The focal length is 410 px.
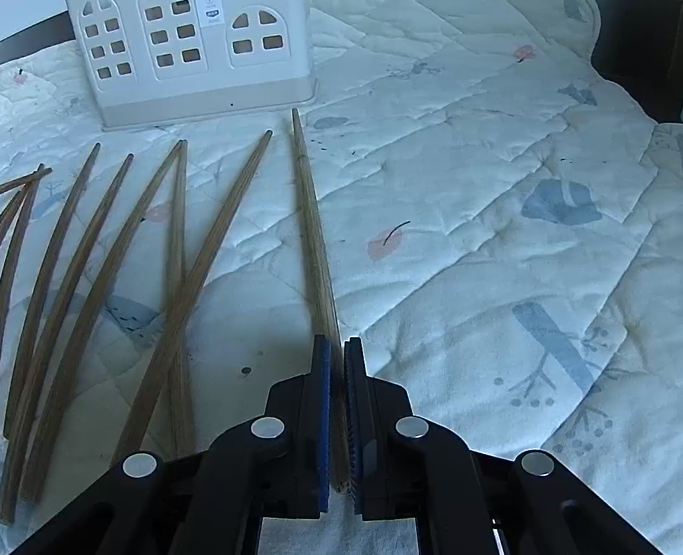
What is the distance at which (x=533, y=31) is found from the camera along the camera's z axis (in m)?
0.337

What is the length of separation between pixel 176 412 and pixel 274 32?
0.816ft

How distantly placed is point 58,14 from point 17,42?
88 mm

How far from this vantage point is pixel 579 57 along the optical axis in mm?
347

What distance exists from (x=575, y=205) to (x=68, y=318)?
25.2 centimetres

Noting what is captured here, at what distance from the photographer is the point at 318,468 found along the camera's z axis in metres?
0.074

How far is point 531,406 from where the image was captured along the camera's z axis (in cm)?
11.8

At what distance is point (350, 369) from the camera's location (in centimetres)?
10.5

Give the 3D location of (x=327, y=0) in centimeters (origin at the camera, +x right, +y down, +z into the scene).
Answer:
(-1.2, -27.0, 33.5)

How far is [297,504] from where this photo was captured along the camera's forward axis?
0.068 m

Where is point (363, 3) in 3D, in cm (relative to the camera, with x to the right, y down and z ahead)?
(2.3, -26.7, 33.5)

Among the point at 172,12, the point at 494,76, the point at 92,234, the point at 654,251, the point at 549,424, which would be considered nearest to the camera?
the point at 549,424

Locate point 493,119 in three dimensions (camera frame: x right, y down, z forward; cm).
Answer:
(10.7, -10.9, 25.6)

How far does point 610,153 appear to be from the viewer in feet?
0.707

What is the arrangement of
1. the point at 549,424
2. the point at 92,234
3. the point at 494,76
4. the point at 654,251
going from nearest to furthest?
the point at 549,424 → the point at 654,251 → the point at 92,234 → the point at 494,76

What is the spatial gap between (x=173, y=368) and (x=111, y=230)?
0.106 metres

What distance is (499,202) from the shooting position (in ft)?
0.624

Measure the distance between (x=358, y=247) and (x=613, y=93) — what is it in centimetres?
31.8

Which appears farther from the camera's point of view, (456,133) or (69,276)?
(456,133)

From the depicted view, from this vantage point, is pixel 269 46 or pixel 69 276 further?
pixel 269 46

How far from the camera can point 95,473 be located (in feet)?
0.362

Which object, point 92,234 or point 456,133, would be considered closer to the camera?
point 92,234

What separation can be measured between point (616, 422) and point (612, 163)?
0.172m
